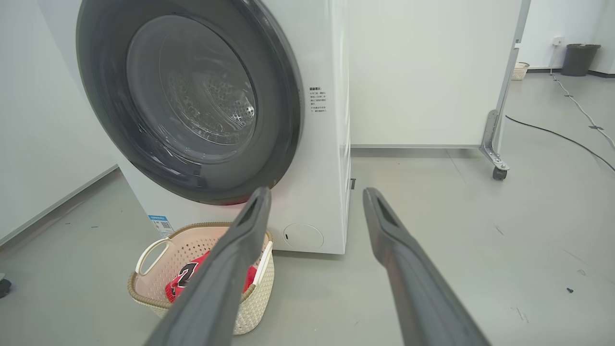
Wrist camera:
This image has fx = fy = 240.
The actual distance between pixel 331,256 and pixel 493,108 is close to 88.4 centimetres.
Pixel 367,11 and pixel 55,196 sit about 148.4 centimetres from each other.
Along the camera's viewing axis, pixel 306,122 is 45.6 centimetres out.
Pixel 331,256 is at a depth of 67.5 centimetres.
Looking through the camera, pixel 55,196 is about 96.8 centimetres away.
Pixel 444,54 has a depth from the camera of 85.7 centimetres.
